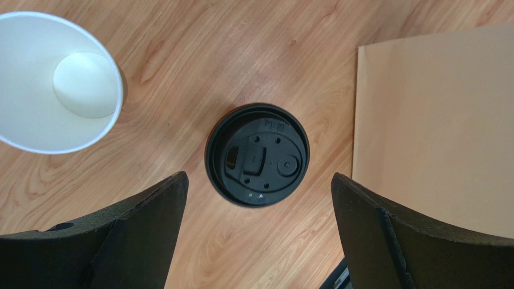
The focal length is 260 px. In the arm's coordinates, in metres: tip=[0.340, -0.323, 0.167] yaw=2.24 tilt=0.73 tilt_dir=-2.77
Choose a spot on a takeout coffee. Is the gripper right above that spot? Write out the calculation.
Takeout coffee: at (258, 154)
Spot straight below the gripper: (242, 159)
Error right in the picture ≈ 0.012 m
Error up in the picture ≈ 0.003 m
Picture right, in the arm's axes = (cos(yaw), sin(yaw)) = (cos(2.24), sin(2.24)) = (-0.620, 0.784)
Picture up, in the arm's axes = (-sin(yaw), cos(yaw)) = (-0.784, -0.620)
Move = error right × picture right + error up × picture up = 0.012 × (-0.620, 0.784) + 0.003 × (-0.784, -0.620) = (-0.010, 0.008) m
Target = tip + move = (0.340, -0.323) + (-0.010, 0.008) = (0.330, -0.315) m
Distance to move = √((-0.010)² + 0.008²) = 0.013 m
Lined up (within 0.02 m)? 0.013 < 0.02, so yes
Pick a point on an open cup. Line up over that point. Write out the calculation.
Open cup: at (57, 90)
Spot straight below the gripper: (242, 159)
Error right in the picture ≈ -0.157 m
Error up in the picture ≈ 0.051 m
Picture right, in the arm's axes = (cos(yaw), sin(yaw)) = (cos(2.24), sin(2.24)) = (-0.620, 0.784)
Picture up, in the arm's axes = (-sin(yaw), cos(yaw)) = (-0.784, -0.620)
Move = error right × picture right + error up × picture up = -0.157 × (-0.620, 0.784) + 0.051 × (-0.784, -0.620) = (0.057, -0.155) m
Target = tip + move = (0.340, -0.323) + (0.057, -0.155) = (0.397, -0.478) m
Distance to move = √(0.057² + (-0.155)²) = 0.165 m
Lined up to begin with (within 0.02 m)? 0.165 ≥ 0.02, so no
